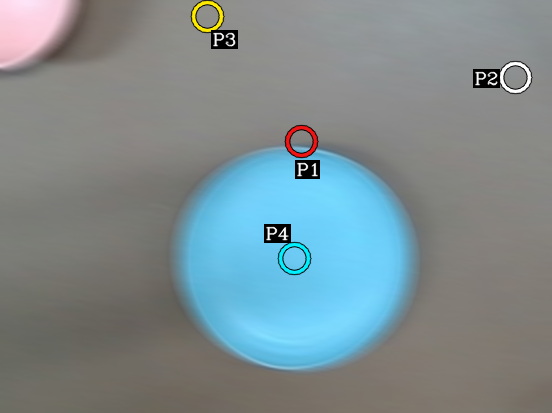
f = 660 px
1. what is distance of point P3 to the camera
55.6 centimetres.
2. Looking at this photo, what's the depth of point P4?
58.5 centimetres.
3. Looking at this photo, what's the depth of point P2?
54.3 centimetres.
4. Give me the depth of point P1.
57.1 centimetres.
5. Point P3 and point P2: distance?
26.2 centimetres.
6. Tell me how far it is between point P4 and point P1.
10.4 centimetres.
